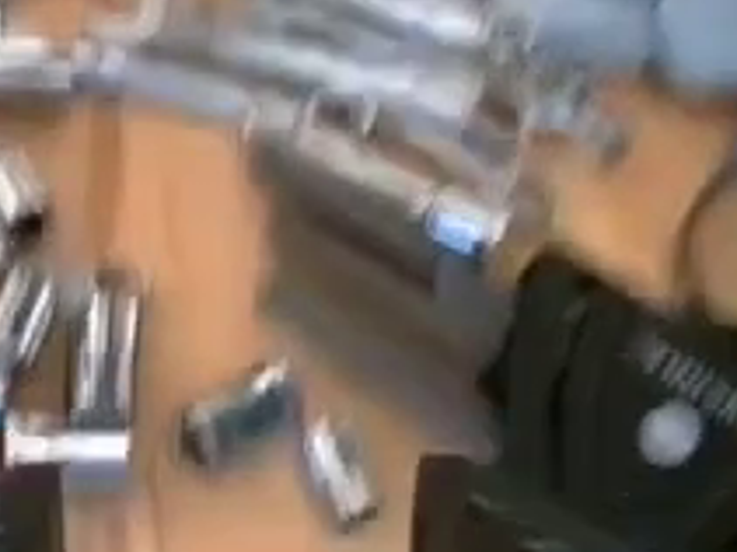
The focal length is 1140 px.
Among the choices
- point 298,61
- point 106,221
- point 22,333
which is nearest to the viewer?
point 22,333

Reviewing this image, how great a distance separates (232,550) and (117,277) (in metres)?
0.070

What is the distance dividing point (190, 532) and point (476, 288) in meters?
0.090

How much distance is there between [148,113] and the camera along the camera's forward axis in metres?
0.297

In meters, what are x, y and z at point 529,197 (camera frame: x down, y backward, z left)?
(-0.021, -0.327, -0.041)

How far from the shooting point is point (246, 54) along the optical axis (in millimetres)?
312

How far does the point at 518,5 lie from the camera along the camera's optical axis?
346 millimetres

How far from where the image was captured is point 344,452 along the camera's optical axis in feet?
0.847

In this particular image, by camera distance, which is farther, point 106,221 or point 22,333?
point 106,221

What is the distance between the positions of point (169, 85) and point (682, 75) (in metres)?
0.150

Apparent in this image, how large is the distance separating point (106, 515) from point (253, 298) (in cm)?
6.8

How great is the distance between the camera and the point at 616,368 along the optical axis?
0.270 metres

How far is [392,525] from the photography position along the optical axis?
256mm

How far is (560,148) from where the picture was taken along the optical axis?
0.340 m

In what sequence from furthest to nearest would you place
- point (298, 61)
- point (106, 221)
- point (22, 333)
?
point (298, 61)
point (106, 221)
point (22, 333)

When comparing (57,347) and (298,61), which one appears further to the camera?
(298,61)

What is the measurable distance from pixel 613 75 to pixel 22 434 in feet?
0.700

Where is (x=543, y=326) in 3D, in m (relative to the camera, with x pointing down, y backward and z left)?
(0.012, -0.272, -0.038)

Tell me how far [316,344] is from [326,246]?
26mm

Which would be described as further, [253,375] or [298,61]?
[298,61]

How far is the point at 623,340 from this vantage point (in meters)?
0.274

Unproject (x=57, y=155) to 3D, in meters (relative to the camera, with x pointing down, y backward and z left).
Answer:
(-0.031, -0.280, 0.079)

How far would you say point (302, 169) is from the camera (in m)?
0.296
